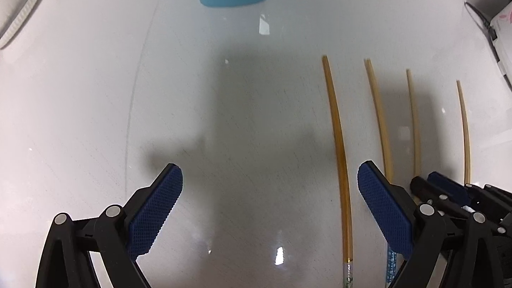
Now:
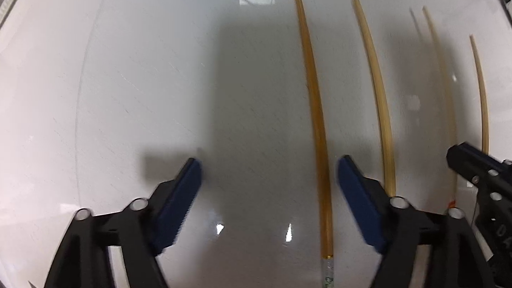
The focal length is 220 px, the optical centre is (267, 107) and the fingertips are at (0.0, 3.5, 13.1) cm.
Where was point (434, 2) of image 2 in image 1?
[426, 42]
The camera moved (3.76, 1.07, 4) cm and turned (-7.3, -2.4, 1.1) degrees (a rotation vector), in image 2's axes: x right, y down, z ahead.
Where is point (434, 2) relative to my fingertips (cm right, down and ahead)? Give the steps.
Match in image 1: (426, 42)
Lens distortion: too large to triangulate
Depth by eye ≈ 17.3 cm
Right of the camera ≈ 18.8 cm
Down from the camera ≈ -11.8 cm
Offset = (right, down, depth) - fingertips = (18.8, -11.8, 17.3) - (0.0, 3.5, 13.1) = (18.8, -15.3, 4.2) cm
Is that point where the fingertips would close? no
